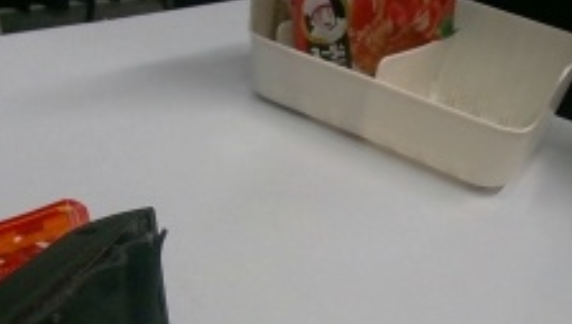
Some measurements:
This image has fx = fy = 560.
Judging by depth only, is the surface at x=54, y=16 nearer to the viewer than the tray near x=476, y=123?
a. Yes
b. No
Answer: b
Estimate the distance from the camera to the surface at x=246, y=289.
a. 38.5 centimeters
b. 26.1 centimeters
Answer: b
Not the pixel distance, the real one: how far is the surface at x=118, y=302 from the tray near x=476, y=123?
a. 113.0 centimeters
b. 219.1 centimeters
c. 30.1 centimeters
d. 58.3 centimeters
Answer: c
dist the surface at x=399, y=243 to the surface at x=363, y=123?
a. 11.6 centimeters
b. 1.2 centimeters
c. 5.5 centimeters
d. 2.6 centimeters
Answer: a
